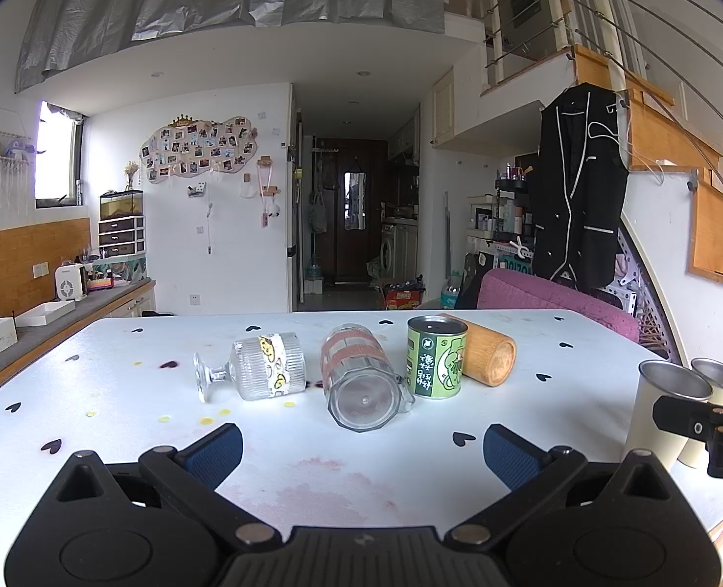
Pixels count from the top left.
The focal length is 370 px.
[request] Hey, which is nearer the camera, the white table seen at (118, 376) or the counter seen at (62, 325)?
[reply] white table
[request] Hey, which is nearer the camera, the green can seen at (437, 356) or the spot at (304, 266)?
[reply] green can seen at (437, 356)
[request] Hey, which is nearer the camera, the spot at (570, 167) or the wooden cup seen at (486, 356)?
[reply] wooden cup seen at (486, 356)
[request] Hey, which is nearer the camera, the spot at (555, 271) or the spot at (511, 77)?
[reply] spot at (555, 271)
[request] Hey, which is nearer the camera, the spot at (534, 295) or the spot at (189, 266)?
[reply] spot at (534, 295)
